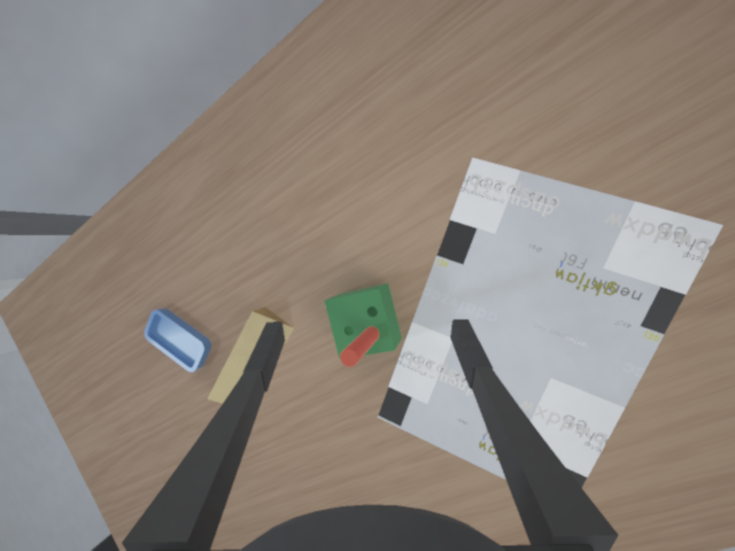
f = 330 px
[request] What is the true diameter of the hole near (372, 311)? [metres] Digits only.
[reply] 0.011
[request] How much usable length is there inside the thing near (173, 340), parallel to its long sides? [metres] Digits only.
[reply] 0.083
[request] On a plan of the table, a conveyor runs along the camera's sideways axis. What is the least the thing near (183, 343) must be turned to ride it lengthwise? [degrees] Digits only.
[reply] 29
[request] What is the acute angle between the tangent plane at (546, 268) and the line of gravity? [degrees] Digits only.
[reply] 90
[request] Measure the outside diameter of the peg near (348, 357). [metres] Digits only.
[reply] 0.015
